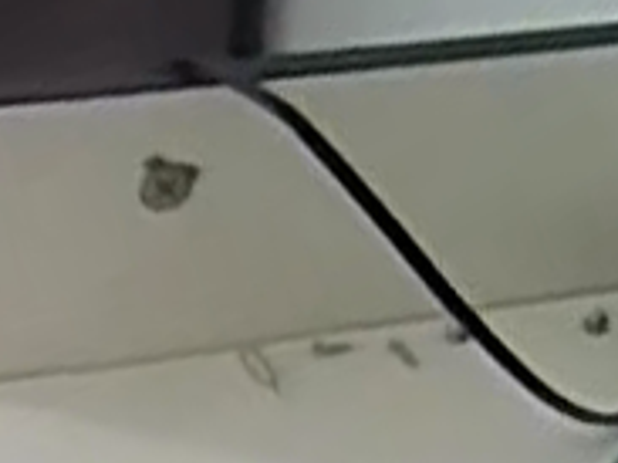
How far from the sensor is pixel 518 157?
0.701 metres

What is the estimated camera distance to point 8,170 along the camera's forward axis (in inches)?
24.40

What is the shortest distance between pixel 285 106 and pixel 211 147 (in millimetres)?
27

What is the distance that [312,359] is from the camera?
2.239ft

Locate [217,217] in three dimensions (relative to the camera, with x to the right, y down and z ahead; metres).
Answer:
(-0.028, -0.004, 0.653)

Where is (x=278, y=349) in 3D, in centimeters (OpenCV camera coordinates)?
(-1.0, 3.8, 67.8)

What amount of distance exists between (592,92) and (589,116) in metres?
0.010

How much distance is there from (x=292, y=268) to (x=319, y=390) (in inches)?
1.62

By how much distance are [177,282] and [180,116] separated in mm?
56

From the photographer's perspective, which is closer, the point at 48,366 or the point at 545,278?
the point at 48,366

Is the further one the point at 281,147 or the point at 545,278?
the point at 545,278

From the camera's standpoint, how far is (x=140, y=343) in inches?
26.08

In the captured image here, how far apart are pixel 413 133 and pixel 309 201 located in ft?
0.135

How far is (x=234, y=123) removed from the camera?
2.100ft

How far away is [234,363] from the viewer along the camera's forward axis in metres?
0.665

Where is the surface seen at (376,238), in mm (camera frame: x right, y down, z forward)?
(21, 2, 678)

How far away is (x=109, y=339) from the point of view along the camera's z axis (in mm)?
658

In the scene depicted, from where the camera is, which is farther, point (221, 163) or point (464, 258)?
point (464, 258)

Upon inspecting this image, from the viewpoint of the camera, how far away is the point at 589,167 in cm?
71.0

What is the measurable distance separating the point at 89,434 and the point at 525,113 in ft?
0.569

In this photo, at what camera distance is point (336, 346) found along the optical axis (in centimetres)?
68.4
